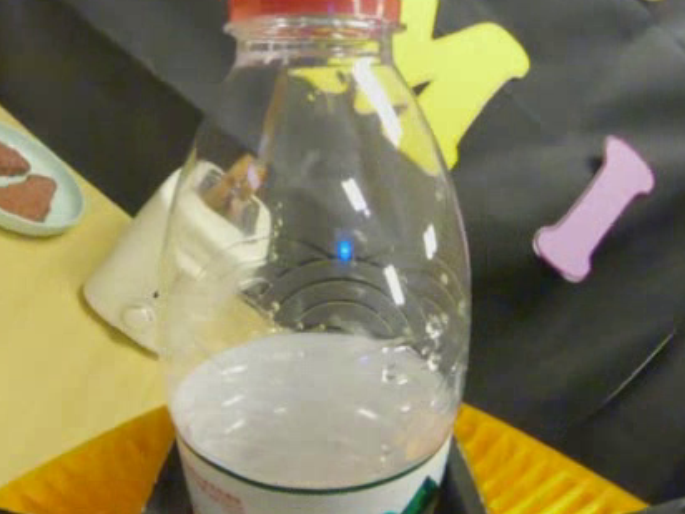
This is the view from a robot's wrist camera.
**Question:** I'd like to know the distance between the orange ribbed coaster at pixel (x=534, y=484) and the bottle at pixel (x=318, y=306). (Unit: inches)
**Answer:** Straight line: 2.5 inches.

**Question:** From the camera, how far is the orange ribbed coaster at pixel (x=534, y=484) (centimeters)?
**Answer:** About 10.0 centimeters.

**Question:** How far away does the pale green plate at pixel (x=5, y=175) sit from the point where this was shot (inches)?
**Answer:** I'd say 20.9 inches.

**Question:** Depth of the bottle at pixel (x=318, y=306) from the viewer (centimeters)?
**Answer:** About 8.9 centimeters.

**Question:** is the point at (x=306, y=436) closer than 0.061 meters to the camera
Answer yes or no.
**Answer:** No.

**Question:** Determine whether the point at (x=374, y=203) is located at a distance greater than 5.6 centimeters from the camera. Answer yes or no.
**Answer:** Yes.

